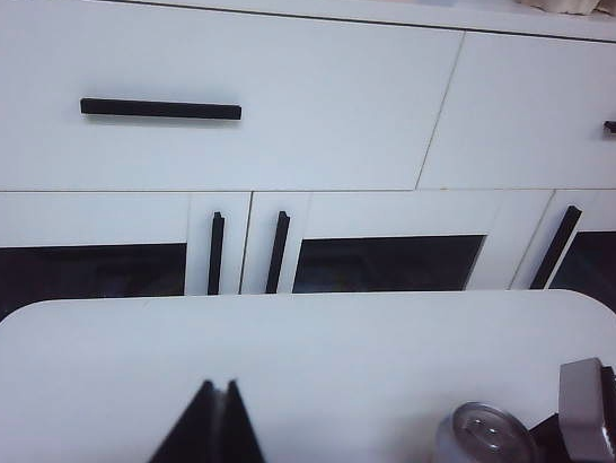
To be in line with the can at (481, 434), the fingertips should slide 14.9 centimeters right.
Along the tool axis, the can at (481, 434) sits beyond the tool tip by 15.9 centimeters.
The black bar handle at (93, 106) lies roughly 42.2 centimeters from the fingertips.
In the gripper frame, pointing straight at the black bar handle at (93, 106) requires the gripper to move down.
